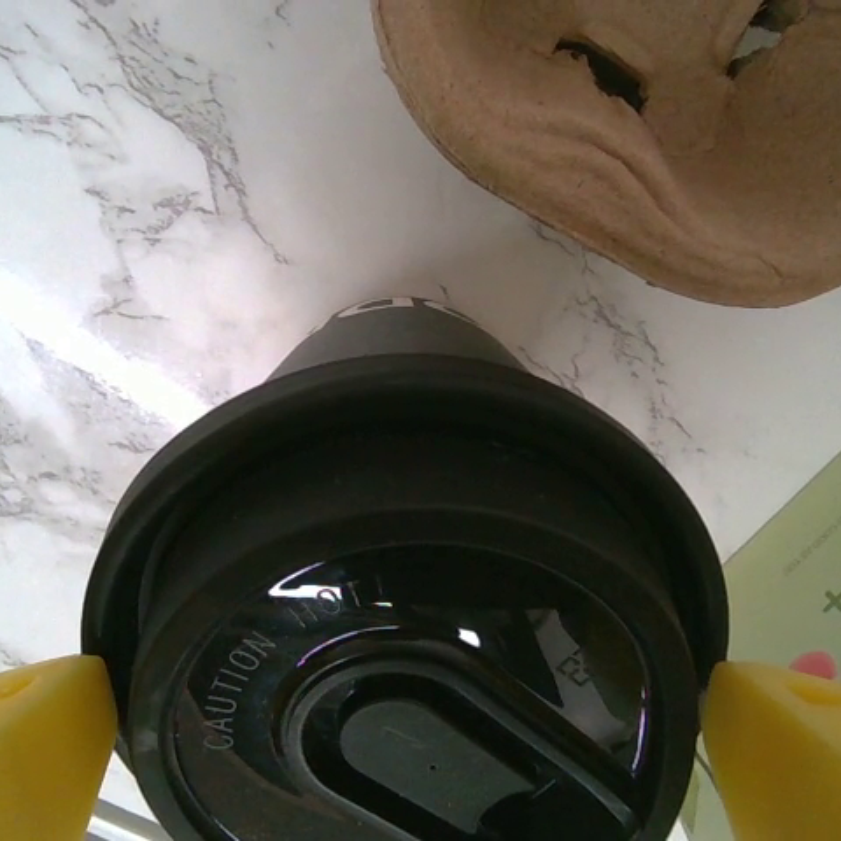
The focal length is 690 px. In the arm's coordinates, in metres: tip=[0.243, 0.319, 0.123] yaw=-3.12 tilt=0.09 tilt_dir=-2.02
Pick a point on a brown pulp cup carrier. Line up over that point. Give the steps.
Brown pulp cup carrier: pixel (754, 179)
Where the gripper would land: (410, 692)
Gap right in the image ≈ 0.066 m
Gap up in the image ≈ 0.065 m
Image right, in the arm's axes = (cos(yaw), sin(yaw)) = (cos(-3.12), sin(-3.12)) = (-1.000, -0.022)
Image up, in the arm's axes = (-sin(yaw), cos(yaw)) = (0.022, -1.000)
Move = gap right * image right + gap up * image up = 0.066 * (-1.000, -0.022) + 0.065 * (0.022, -1.000) = (-0.065, -0.066) m
Goal = tip + move = (0.243, 0.319) + (-0.065, -0.066) = (0.178, 0.253) m
Distance to move = sqrt((-0.065)^2 + (-0.066)^2) = 0.093 m
Lined up before the move (within 0.02 m)? 0.093 >= 0.02, so no
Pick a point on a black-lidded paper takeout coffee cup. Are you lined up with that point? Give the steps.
Black-lidded paper takeout coffee cup: pixel (403, 600)
Where the gripper would land: (410, 692)
Gap right in the image ≈ -0.001 m
Gap up in the image ≈ 0.018 m
Image right, in the arm's axes = (cos(yaw), sin(yaw)) = (cos(-3.12), sin(-3.12)) = (-1.000, -0.022)
Image up, in the arm's axes = (-sin(yaw), cos(yaw)) = (0.022, -1.000)
Move = gap right * image right + gap up * image up = -0.001 * (-1.000, -0.022) + 0.018 * (0.022, -1.000) = (0.001, -0.018) m
Goal = tip + move = (0.243, 0.319) + (0.001, -0.018) = (0.244, 0.301) m
Distance to move = sqrt(0.001^2 + (-0.018)^2) = 0.018 m
Lined up (within 0.02 m)? 0.018 < 0.02, so yes
